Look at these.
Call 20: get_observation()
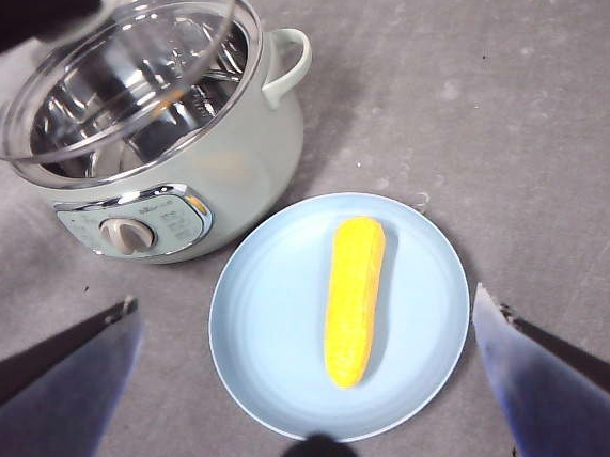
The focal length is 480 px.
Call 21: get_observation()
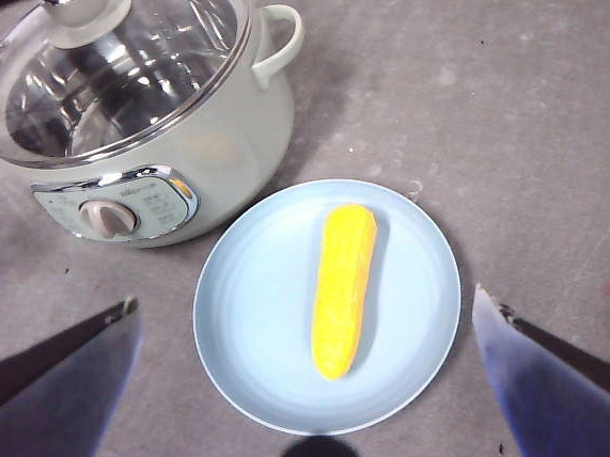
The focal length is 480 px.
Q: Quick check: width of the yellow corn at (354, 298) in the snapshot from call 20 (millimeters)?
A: Approximately 35 millimeters.
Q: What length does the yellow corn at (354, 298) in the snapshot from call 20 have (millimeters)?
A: Approximately 132 millimeters.
